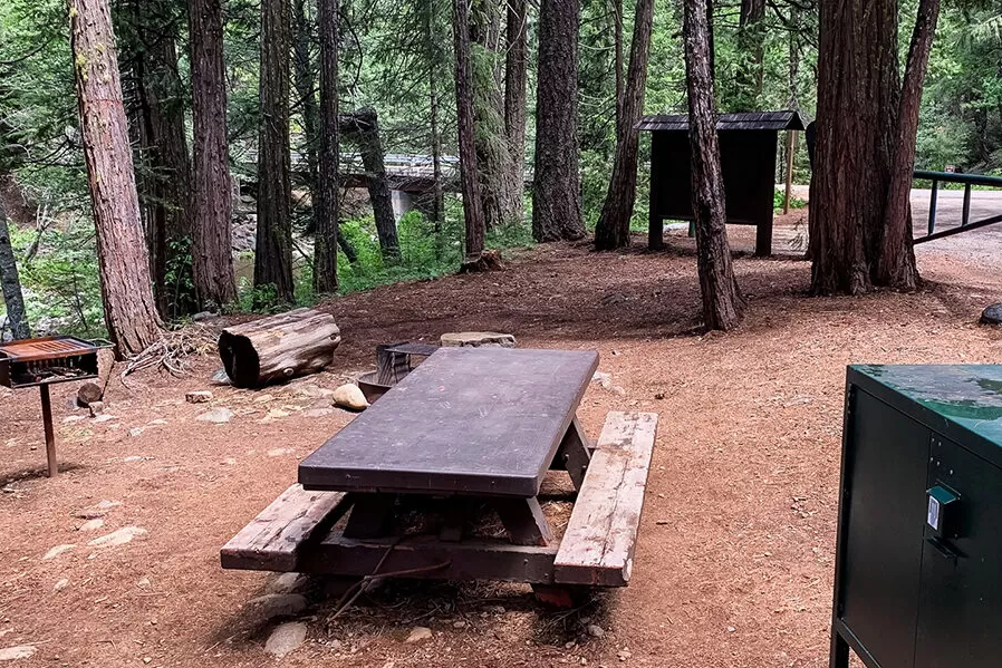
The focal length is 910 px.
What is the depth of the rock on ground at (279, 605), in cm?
388.1
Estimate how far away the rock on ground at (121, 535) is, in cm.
471.1
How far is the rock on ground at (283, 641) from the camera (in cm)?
358.6
